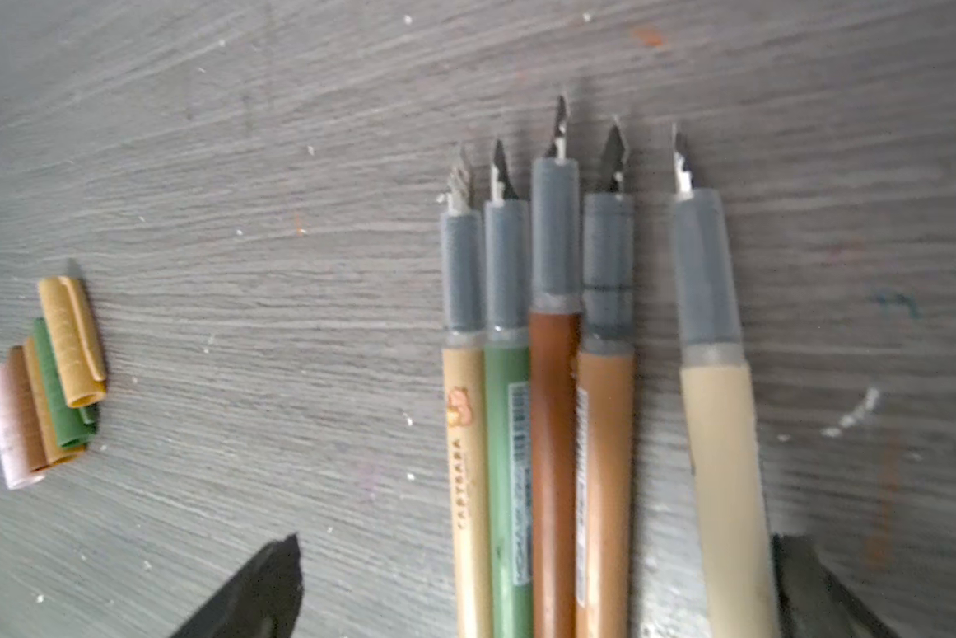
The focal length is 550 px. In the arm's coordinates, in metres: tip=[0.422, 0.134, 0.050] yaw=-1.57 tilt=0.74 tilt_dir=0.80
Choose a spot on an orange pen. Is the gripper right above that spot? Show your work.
Orange pen: pixel (555, 173)
Going straight down, the gripper lands at: (585, 521)
Gap right in the image ≈ -0.006 m
Gap up in the image ≈ 0.066 m
Image right, in the arm's axes = (cos(yaw), sin(yaw)) = (cos(-1.57), sin(-1.57)) = (0.001, -1.000)
Image up, in the arm's axes = (-sin(yaw), cos(yaw)) = (1.000, 0.001)
Move = gap right × image right + gap up × image up = -0.006 × (0.001, -1.000) + 0.066 × (1.000, 0.001) = (0.066, 0.006) m
New position = tip + move = (0.422, 0.134) + (0.066, 0.006) = (0.488, 0.140) m
Distance to move = √(0.066² + 0.006²) = 0.066 m
Lined up (within 0.02 m)? 0.066 ≥ 0.02, so no
